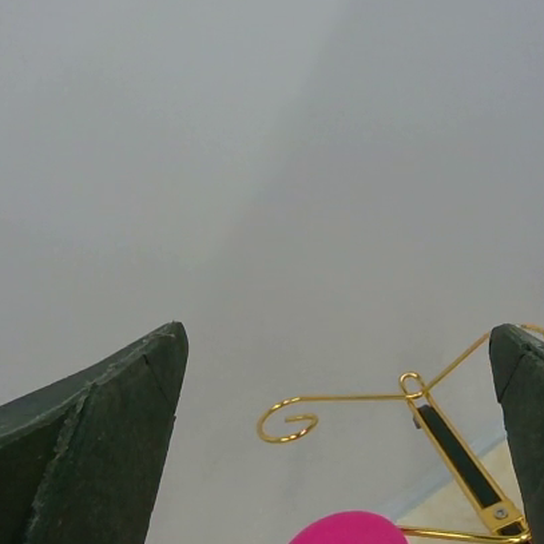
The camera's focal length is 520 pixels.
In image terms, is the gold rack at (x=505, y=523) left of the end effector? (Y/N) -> N
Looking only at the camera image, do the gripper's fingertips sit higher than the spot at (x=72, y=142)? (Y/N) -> N
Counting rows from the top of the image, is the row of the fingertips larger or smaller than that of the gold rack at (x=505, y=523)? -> smaller
